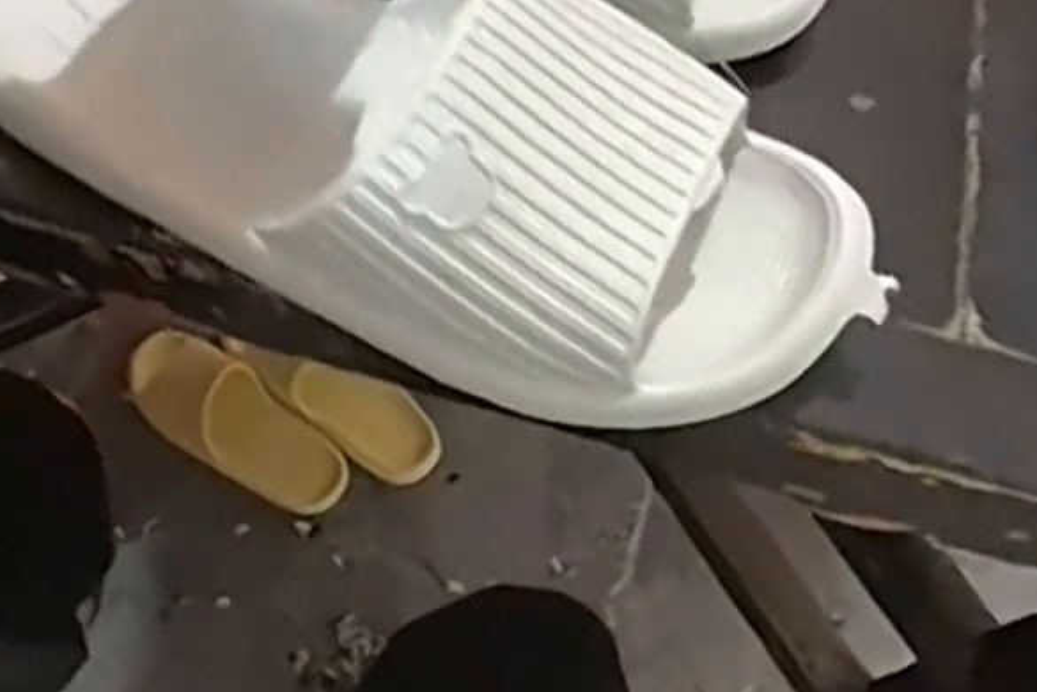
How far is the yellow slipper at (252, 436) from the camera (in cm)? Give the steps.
Edge pixels: (133, 352), (345, 493)
Actual size across the line of sight ≈ 26.4 cm
Size in the image = sqrt((345 - 133)^2 + (493 - 352)^2) = 255 px
Focal length ≈ 1190 px
Distance = focal length * actual size / size in the image = 1190 * 26.4 / 255 = 123.2 cm
